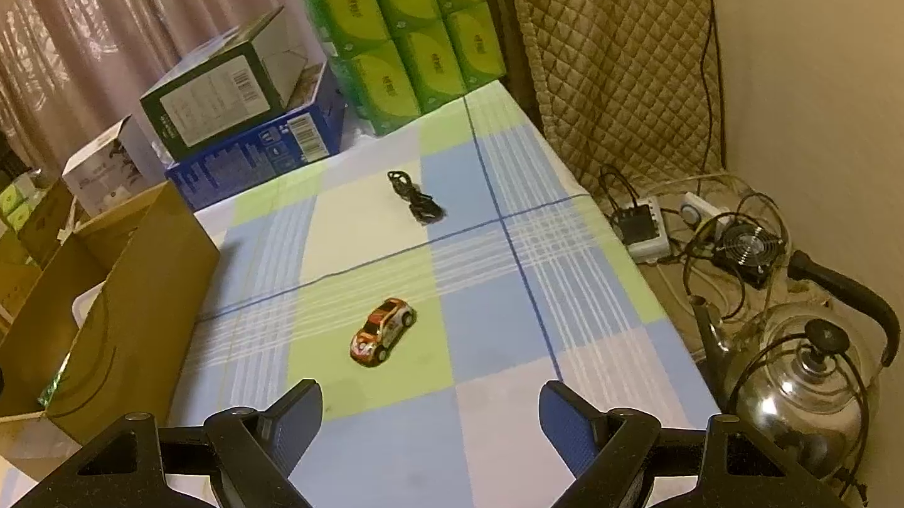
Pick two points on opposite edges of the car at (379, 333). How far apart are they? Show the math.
True span ~ 6.4 cm
Edges: (358, 362), (405, 301)
Span in the image = sqrt((405 - 358)**2 + (362 - 301)**2) = 77 px
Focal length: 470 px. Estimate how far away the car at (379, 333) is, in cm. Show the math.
Distance from the camera = focal length * true span / span in the image = 470 * 6.4 / 77 = 39.1 cm
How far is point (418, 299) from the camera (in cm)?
42.1
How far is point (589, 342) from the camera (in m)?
0.332
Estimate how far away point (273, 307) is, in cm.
47.7
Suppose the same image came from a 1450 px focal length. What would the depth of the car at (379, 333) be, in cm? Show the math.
Distance from the camera = focal length * true span / span in the image = 1450 * 6.4 / 77 = 120.5 cm
